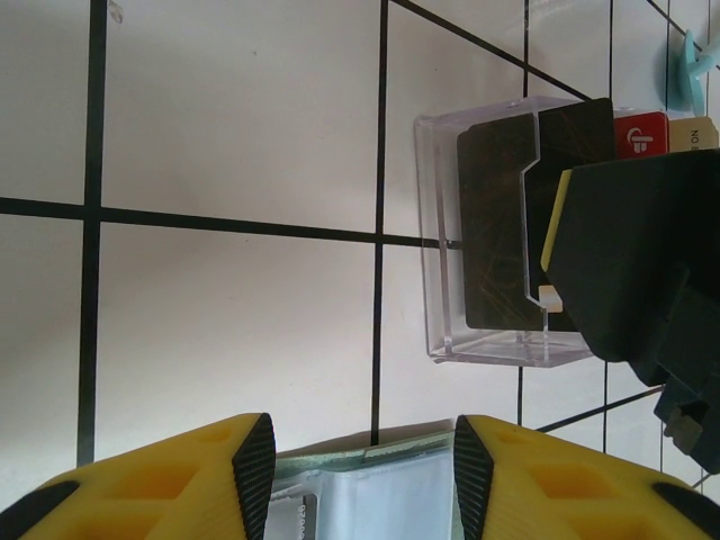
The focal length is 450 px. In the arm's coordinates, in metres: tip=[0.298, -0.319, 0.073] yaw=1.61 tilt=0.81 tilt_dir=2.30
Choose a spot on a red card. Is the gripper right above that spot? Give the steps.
Red card: pixel (641, 134)
Spot straight below the gripper: (239, 381)
Gap right in the picture ≈ 0.149 m
Gap up in the picture ≈ 0.093 m
Picture right, in the arm's axes = (cos(yaw), sin(yaw)) = (cos(1.61), sin(1.61)) = (-0.039, 0.999)
Picture up, in the arm's axes = (-sin(yaw), cos(yaw)) = (-0.999, -0.039)
Move = gap right × picture right + gap up × picture up = 0.149 × (-0.039, 0.999) + 0.093 × (-0.999, -0.039) = (-0.099, 0.145) m
New position = tip + move = (0.298, -0.319) + (-0.099, 0.145) = (0.199, -0.174) m
Length of the move = √((-0.099)² + 0.145²) = 0.176 m
Lined up (within 0.02 m)? 0.176 ≥ 0.02, so no
